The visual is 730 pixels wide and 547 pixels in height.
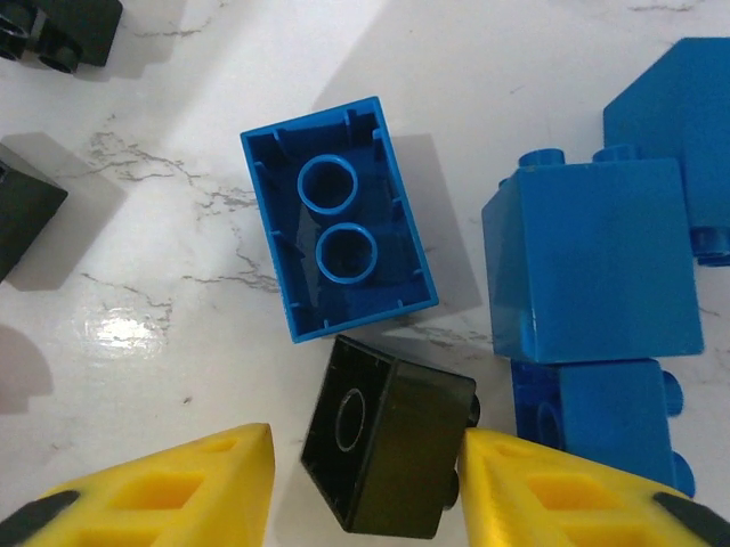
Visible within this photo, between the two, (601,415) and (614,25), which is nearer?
(601,415)

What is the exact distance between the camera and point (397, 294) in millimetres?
112

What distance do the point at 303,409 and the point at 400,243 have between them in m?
0.049

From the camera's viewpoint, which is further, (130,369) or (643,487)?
(130,369)

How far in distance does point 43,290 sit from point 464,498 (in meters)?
0.118

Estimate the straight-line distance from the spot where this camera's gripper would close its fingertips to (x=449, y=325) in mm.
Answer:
39

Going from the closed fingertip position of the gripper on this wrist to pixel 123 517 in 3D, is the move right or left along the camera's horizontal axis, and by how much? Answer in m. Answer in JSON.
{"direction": "left", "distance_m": 0.032}

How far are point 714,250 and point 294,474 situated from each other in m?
0.106

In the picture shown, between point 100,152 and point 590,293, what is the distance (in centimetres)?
12.7

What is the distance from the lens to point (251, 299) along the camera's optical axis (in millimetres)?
118

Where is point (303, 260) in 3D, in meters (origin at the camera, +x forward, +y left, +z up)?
(0.113, 0.015, 0.004)

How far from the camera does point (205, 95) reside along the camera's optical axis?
124 millimetres

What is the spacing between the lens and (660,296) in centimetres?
8.3

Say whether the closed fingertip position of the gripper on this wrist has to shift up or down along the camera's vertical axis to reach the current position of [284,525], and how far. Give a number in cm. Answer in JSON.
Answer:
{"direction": "down", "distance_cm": 2.6}

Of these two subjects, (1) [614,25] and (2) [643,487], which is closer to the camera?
(2) [643,487]

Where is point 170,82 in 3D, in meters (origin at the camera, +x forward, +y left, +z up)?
(0.124, 0.054, 0.054)

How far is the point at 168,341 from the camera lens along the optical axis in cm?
11.7

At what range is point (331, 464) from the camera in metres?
0.094

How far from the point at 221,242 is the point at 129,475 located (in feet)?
0.213

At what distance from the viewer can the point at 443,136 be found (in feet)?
0.396

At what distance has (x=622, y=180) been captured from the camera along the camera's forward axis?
0.277 feet

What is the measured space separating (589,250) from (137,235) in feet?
0.360

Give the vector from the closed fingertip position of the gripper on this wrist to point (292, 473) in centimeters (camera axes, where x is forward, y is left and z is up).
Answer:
(2.0, 1.9, -1.4)

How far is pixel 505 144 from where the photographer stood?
0.120m

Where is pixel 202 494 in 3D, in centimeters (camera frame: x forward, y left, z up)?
(6.4, 2.3, -3.1)
